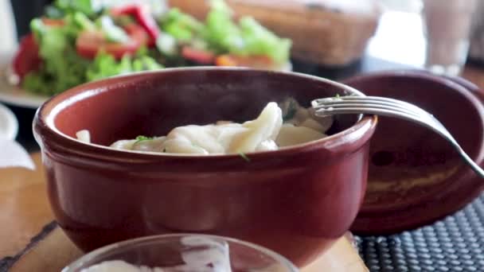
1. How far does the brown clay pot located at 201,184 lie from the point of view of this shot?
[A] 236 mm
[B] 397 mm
[B]
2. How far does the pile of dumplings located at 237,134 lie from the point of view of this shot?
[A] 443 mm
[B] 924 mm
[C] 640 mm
[A]
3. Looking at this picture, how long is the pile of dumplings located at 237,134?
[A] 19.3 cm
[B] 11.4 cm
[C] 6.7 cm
[B]
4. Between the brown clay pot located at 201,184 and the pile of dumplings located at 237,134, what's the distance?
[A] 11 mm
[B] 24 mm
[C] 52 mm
[C]
